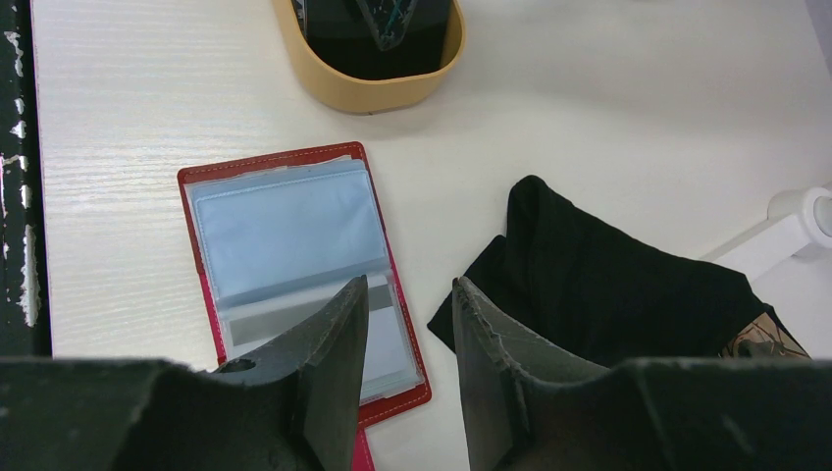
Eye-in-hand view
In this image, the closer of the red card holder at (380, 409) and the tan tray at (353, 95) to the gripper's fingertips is the red card holder.
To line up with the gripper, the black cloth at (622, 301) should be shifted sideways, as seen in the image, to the left.
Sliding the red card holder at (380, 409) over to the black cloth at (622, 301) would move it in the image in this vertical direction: up.
